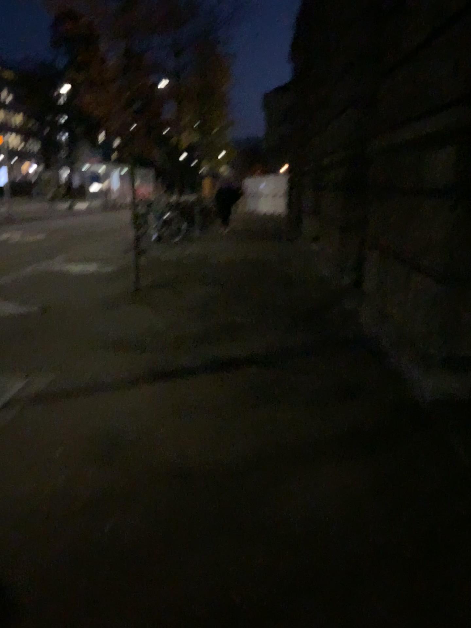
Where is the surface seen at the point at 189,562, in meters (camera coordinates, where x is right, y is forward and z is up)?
(-0.16, 1.89, -0.91)

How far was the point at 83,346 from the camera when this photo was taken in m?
4.45

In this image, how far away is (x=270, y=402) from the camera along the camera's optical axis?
332cm

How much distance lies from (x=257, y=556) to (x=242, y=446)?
0.84m

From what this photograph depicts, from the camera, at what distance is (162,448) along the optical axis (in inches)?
106

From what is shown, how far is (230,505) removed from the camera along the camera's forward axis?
87.8 inches

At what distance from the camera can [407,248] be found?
154 inches

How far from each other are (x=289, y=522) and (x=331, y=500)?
0.25 m

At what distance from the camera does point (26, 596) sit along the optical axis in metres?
1.72

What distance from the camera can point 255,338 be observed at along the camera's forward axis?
4.67m

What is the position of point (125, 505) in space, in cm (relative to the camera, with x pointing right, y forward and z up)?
(-46, 222, -84)

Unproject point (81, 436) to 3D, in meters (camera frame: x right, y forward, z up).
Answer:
(-0.83, 2.83, -0.70)

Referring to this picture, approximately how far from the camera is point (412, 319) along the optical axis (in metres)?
3.71

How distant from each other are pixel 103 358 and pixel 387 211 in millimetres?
2683

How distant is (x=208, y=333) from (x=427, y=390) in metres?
2.05

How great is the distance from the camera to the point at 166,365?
397cm

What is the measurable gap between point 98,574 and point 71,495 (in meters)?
0.53
